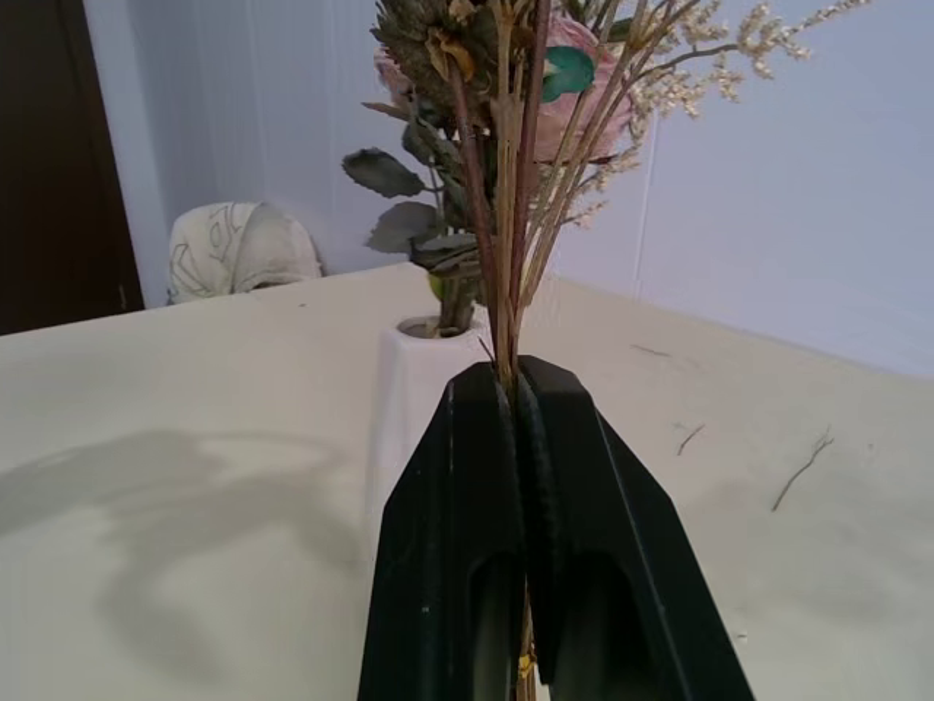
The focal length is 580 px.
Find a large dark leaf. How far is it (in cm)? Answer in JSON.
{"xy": [419, 219], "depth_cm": 23.2}
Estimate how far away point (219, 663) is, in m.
0.26
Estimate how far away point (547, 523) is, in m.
0.06
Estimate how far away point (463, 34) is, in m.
0.10
